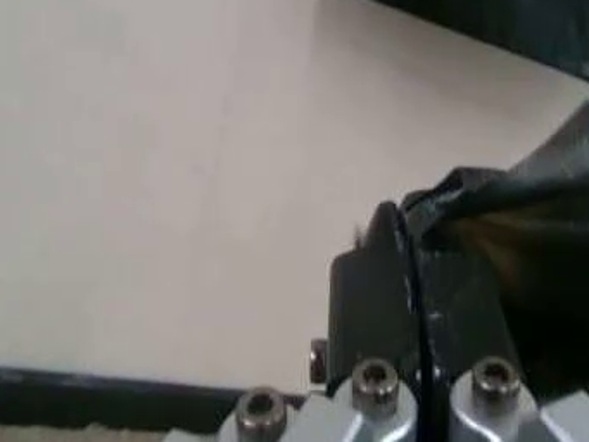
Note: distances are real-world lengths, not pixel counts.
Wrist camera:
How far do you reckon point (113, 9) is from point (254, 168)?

0.153 m

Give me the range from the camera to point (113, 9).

0.447 m

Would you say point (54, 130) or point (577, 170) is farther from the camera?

point (54, 130)

